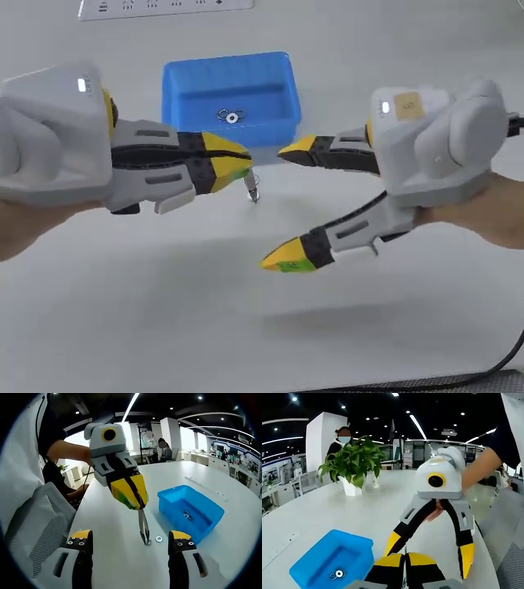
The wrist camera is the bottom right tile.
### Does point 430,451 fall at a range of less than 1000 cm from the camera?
yes

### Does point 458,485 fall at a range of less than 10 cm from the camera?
no

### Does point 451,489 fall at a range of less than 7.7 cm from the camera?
no

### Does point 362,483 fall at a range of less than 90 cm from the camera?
yes

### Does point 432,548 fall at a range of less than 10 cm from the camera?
no

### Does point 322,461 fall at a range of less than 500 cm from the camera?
yes

